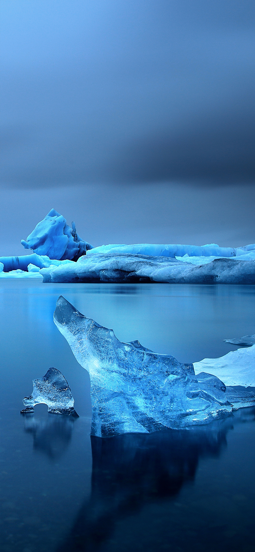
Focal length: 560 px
**Question:** i need the depth for the translucent ice shard seen at (137, 381)
Report lengths in m.
**Answer:** 3.43m.

**Question:** Give me the range from the camera to the small ice fragment seen at (51, 394). Report lengths in m.
**Answer:** 3.68m.

**Question:** depth from camera for the spot at pixel (158, 399)
Report lengths in m.
**Answer:** 3.41m.

**Question:** How far does the camera sit from the spot at pixel (180, 405)? Report lengths in m.
**Answer:** 3.44m.

